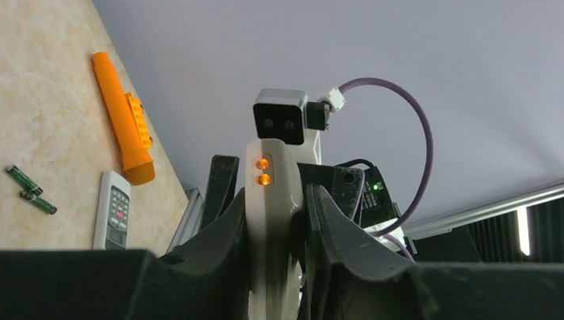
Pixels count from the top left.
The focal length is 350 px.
From the lens, pixel x=358, y=236 is about 9.7 cm away.
The extra depth of pixel x=453, y=236 over pixel x=554, y=195 is 14.3 cm.
Comparing pixel x=414, y=59 and pixel x=33, y=258, the more distant object is pixel x=414, y=59.
Given pixel x=527, y=231 and pixel x=456, y=203, the farther one from the lens is pixel x=527, y=231.
Pixel x=527, y=231 lies at a distance from pixel x=453, y=236 of about 318.8 cm.
The direct distance between pixel x=456, y=203 and pixel x=554, y=195 works out to 25.1 cm.
